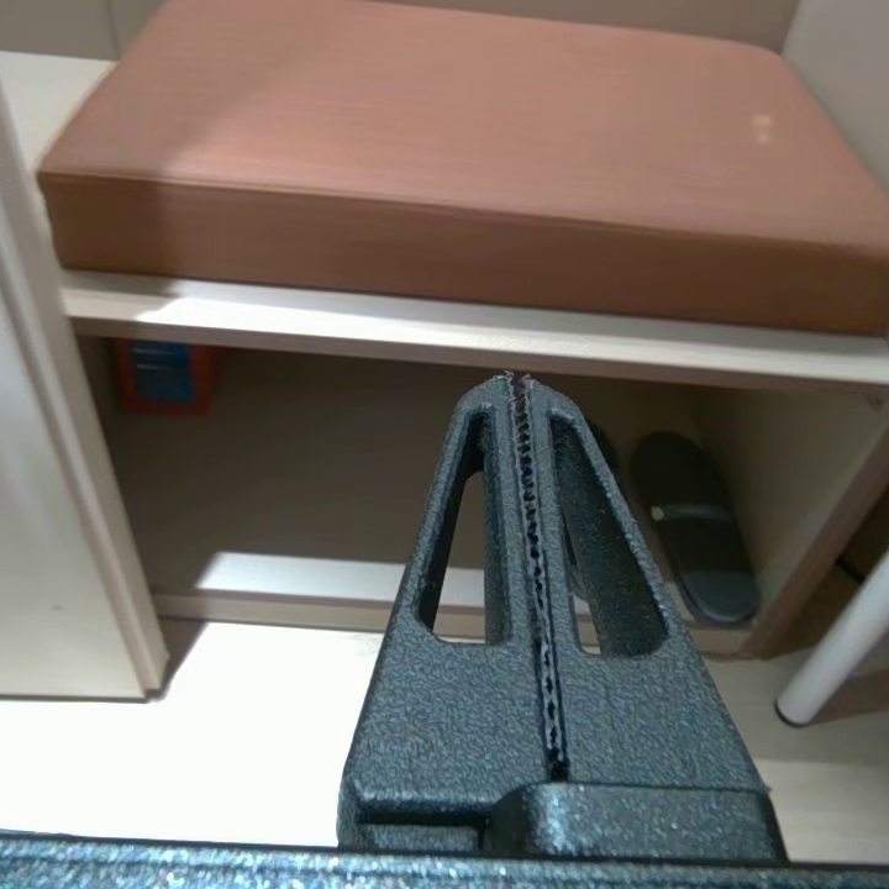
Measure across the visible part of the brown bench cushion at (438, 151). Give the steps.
True size ≈ 66.7 cm
Endpoints: (71, 121), (881, 189)
Size in the image = √((881 − 71)² + (189 − 121)²) = 813 px
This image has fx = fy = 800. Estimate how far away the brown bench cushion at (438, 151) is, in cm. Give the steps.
Depth = focal length × true size ÷ size in the image = 800 × 66.7 ÷ 813 = 65.6 cm
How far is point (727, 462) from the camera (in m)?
0.98
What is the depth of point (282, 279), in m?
0.64
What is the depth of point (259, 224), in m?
0.61
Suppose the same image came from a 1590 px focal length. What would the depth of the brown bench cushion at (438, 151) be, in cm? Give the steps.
Depth = focal length × true size ÷ size in the image = 1590 × 66.7 ÷ 813 = 130.4 cm
